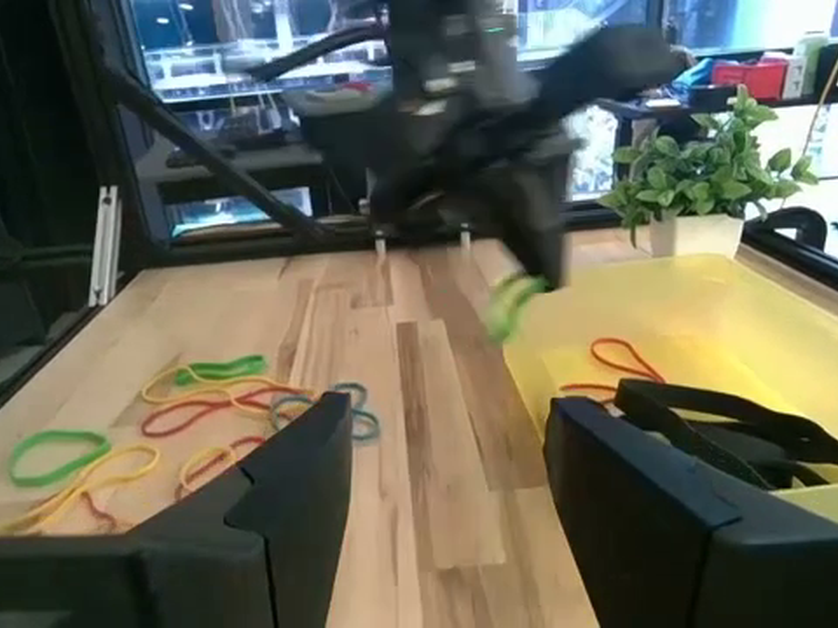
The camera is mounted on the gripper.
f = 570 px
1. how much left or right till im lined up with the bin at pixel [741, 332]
Approximately 24.4cm to the right.
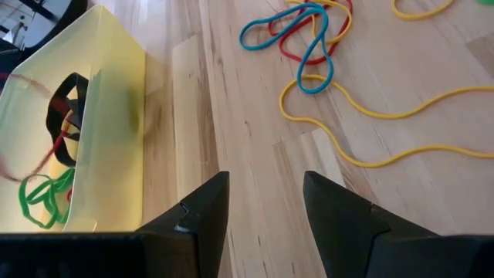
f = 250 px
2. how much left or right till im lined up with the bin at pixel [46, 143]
Approximately 27.5cm to the left.
